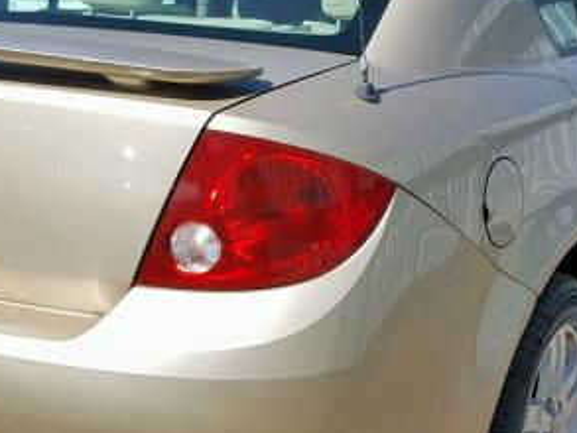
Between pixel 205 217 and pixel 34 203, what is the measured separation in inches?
12.4

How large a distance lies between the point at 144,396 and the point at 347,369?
0.34 meters

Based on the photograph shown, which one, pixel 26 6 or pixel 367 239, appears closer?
pixel 367 239

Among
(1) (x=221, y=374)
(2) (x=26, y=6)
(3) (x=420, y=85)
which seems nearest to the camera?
(1) (x=221, y=374)

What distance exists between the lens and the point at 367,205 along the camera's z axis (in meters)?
2.10

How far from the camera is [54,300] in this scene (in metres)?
2.16

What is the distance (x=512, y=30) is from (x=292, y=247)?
92 centimetres

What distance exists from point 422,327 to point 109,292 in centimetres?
55

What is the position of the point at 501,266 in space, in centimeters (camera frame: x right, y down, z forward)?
(40, 10, 240)

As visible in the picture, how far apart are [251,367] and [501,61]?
0.99 meters

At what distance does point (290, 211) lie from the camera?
2.07 m

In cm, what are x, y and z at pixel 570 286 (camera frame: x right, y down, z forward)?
(60, 15, 272)

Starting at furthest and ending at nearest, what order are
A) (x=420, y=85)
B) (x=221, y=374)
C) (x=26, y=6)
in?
(x=26, y=6) > (x=420, y=85) > (x=221, y=374)

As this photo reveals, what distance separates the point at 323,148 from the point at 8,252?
1.93ft

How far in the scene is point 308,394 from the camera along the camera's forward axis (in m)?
2.03

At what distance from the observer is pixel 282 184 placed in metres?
2.08

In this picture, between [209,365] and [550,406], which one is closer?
[209,365]

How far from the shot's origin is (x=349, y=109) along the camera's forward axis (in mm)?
2206

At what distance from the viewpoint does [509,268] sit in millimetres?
2422

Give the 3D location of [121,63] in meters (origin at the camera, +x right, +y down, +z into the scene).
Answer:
(-0.28, -0.25, 2.08)

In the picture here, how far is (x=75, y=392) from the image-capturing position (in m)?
2.05

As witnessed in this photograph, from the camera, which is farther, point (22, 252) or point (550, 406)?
point (550, 406)

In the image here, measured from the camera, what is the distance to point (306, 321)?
202cm
